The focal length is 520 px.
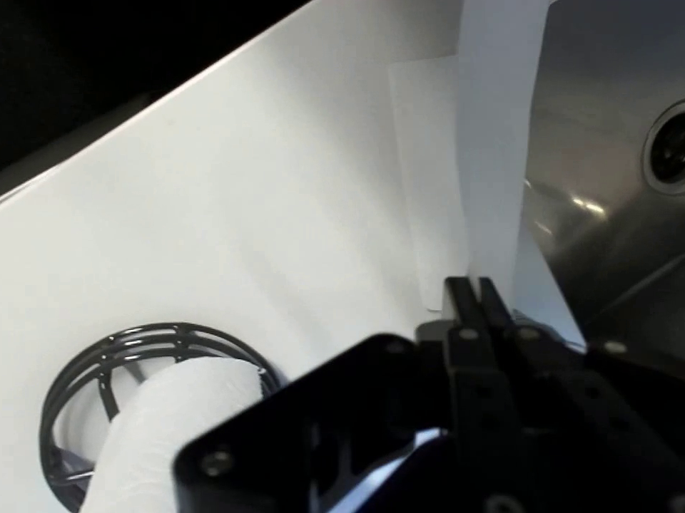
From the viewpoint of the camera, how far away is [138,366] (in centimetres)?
36.5

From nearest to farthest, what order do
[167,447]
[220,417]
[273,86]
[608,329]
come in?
1. [167,447]
2. [220,417]
3. [273,86]
4. [608,329]

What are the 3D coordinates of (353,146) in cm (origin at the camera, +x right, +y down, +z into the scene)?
(0.8, -7.4, 35.3)

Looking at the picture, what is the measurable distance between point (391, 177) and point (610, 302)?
467mm

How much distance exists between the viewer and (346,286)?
0.388 metres

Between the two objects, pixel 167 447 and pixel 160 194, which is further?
pixel 160 194

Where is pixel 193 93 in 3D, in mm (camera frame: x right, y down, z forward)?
(-90, -99, 323)

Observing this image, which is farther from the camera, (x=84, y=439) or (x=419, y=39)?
(x=84, y=439)

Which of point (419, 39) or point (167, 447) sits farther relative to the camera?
point (419, 39)

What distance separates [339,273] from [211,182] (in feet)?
0.359

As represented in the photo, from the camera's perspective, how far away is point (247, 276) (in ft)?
1.212

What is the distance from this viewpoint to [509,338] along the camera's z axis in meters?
0.125

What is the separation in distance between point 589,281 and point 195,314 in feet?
1.691

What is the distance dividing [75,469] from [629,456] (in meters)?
0.404

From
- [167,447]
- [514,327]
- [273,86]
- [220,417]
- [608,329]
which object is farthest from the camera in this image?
[608,329]

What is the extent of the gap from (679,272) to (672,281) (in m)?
0.017

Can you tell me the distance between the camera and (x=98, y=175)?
1.075ft

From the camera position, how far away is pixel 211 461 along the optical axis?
0.086m

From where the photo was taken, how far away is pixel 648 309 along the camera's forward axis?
66.7cm

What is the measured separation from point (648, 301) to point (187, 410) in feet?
2.020

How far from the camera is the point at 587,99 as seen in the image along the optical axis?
57.4cm

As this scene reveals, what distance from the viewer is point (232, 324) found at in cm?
38.0

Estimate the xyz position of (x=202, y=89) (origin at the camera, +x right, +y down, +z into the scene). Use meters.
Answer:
(-0.085, -0.101, 0.323)
